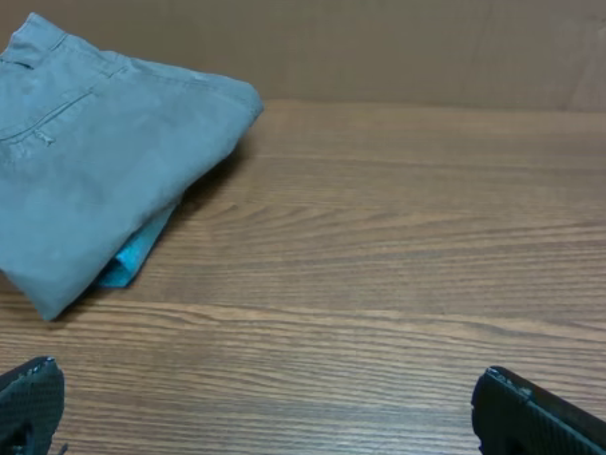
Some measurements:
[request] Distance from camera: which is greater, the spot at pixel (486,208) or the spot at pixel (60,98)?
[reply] the spot at pixel (486,208)
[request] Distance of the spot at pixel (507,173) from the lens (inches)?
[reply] 18.5in
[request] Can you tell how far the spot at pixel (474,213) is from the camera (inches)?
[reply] 16.2in
